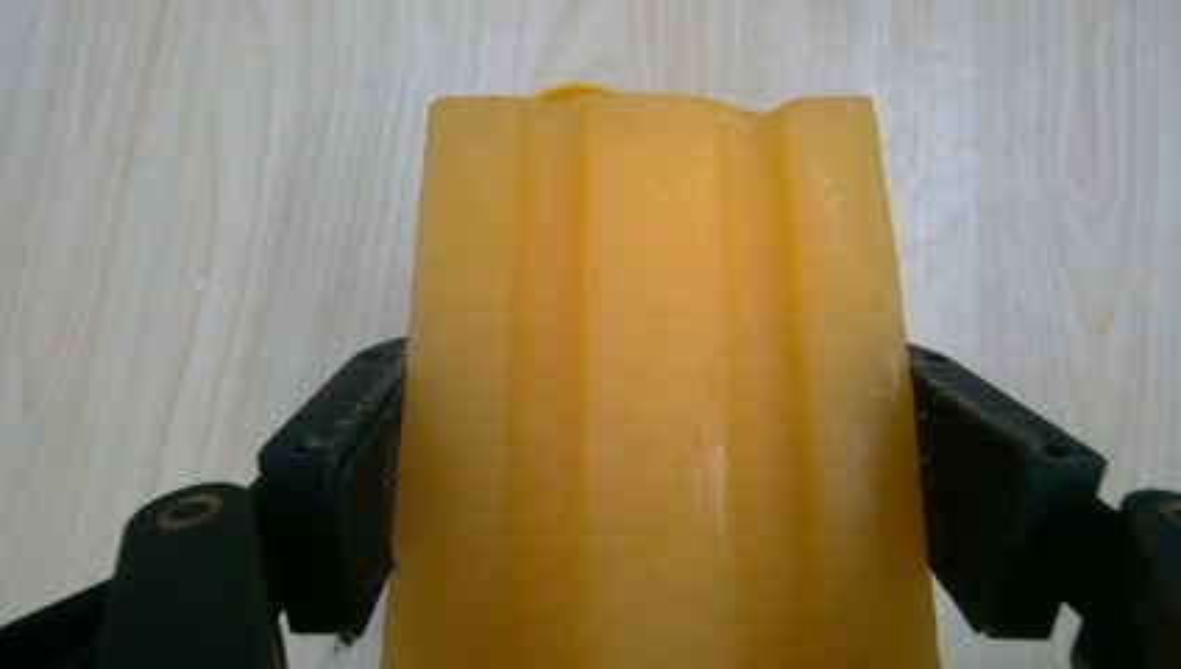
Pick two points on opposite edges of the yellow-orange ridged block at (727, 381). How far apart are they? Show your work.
True size ≈ 6.4 cm
Edge pixels: (408, 381), (906, 381)
Size in the image = 906 - 408 = 498 px
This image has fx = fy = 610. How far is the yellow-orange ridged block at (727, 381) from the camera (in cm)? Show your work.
Distance = focal length × true size / size in the image = 610 × 6.4 / 498 = 7.8 cm
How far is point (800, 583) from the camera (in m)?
0.07
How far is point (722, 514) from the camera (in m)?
0.07
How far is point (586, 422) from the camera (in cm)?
7.6
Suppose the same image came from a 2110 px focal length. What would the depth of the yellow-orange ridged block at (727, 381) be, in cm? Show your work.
Distance = focal length × true size / size in the image = 2110 × 6.4 / 498 = 27.1 cm
